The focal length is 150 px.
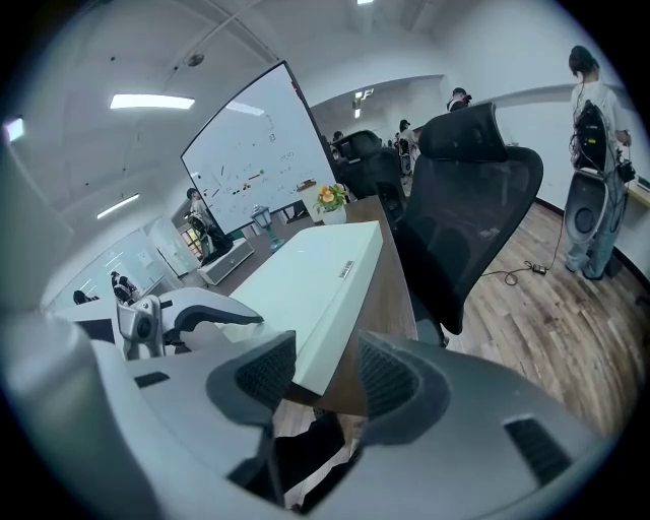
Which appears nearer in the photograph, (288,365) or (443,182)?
(288,365)

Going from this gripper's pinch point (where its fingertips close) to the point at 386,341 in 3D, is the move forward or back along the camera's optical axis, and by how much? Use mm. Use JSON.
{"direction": "back", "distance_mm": 34}

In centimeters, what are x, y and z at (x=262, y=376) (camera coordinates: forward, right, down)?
(6.4, -3.1, 6.0)

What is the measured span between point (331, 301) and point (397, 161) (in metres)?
1.052

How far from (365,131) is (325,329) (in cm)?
108.3

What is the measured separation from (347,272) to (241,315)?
0.470ft

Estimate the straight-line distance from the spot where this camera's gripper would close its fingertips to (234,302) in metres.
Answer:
0.103

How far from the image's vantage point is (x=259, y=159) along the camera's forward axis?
0.895 metres

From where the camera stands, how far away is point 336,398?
130 millimetres

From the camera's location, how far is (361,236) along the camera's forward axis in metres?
0.288

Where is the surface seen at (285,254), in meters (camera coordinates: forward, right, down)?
(0.318, -0.080, -0.007)

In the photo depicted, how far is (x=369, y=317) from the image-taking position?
204 millimetres

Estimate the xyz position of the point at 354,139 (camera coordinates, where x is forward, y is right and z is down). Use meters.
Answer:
(0.810, 0.195, -0.740)

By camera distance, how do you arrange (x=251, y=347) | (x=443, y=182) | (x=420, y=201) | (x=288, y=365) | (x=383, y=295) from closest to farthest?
(x=251, y=347) → (x=288, y=365) → (x=383, y=295) → (x=443, y=182) → (x=420, y=201)

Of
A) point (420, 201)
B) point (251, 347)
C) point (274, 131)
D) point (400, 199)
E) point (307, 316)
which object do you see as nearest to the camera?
point (251, 347)

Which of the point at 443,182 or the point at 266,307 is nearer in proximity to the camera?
the point at 266,307

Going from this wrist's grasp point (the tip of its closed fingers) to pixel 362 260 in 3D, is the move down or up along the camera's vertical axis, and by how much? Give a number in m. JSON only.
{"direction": "up", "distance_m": 0.049}

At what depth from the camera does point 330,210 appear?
0.493 metres

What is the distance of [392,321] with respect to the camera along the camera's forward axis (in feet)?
0.605

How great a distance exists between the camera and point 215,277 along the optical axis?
554 mm

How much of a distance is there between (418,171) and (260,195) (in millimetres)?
1014

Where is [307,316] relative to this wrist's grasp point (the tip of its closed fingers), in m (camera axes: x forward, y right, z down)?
(0.061, -0.012, 0.014)

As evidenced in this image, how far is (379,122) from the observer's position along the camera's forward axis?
3272mm

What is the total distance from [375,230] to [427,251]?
0.353 meters

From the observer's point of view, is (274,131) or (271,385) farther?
(274,131)

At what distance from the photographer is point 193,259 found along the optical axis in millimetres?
4955
